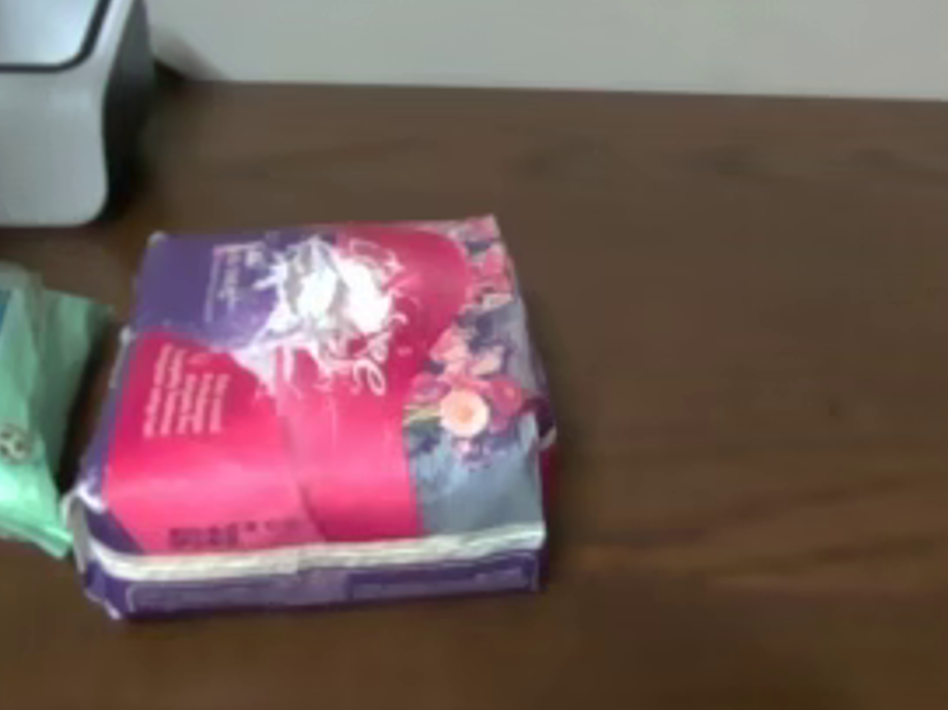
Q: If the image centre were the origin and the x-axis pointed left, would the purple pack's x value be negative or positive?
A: Positive.
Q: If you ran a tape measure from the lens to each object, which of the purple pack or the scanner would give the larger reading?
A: The scanner.
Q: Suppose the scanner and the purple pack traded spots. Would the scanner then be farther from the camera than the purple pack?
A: No.
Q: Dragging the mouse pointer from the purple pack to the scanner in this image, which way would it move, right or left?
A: Left.
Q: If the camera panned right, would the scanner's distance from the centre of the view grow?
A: Yes.
